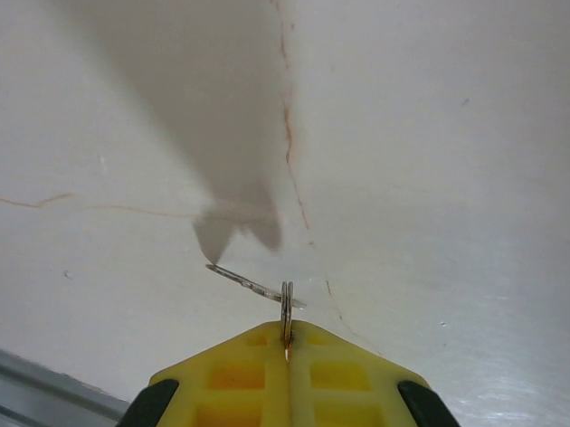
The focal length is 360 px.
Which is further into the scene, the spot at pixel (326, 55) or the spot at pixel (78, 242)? The spot at pixel (78, 242)
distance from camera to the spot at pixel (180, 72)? 9.0 cm
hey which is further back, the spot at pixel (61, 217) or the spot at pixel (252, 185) The spot at pixel (61, 217)
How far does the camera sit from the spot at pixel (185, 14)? 8.5 cm
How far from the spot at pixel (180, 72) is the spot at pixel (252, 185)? 3.4 cm
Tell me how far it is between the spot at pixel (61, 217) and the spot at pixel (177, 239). 4.6 cm
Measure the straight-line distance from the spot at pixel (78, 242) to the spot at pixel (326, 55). 10.2 cm
